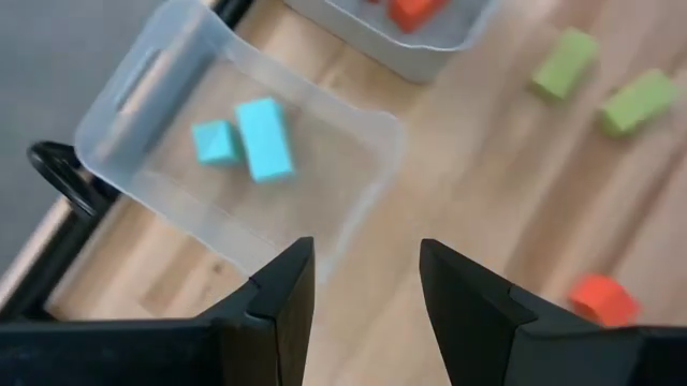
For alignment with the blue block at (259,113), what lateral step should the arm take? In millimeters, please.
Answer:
76 millimeters left
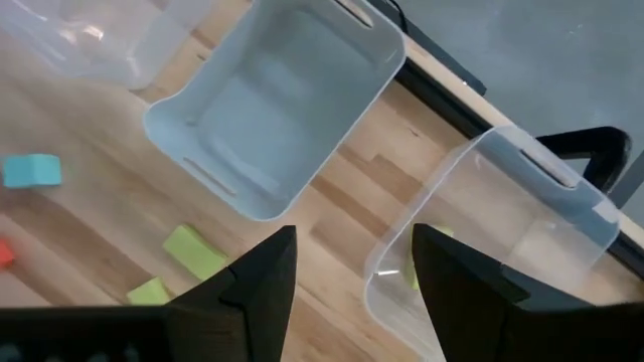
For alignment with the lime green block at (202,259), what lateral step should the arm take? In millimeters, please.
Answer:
141 millimeters left
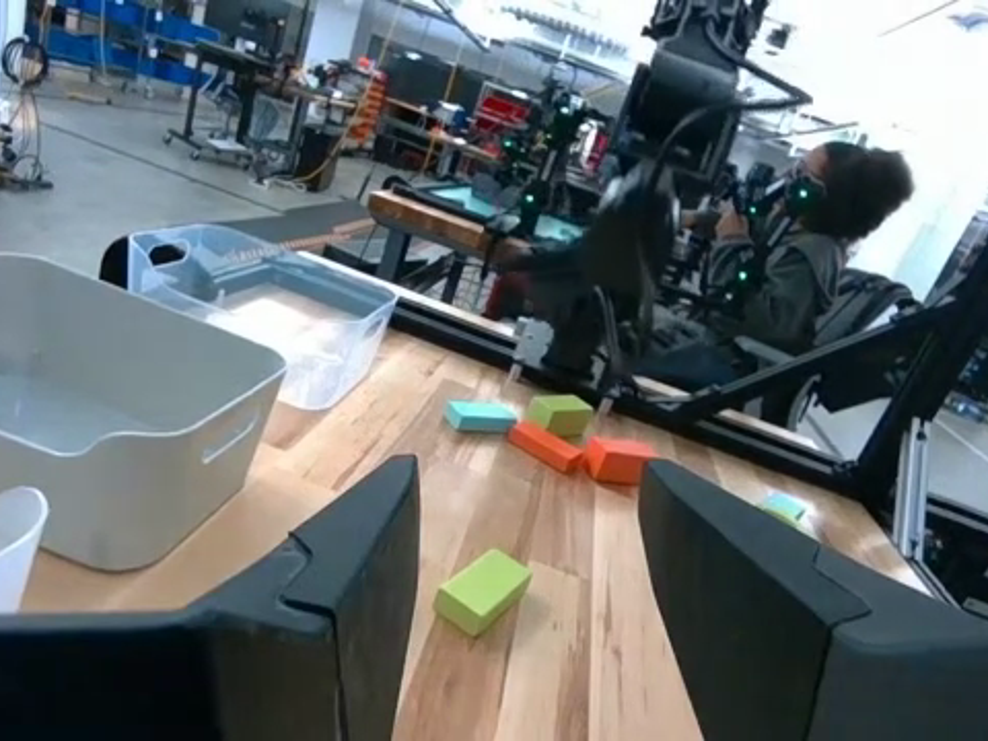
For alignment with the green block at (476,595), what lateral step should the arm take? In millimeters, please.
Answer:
17 millimeters left
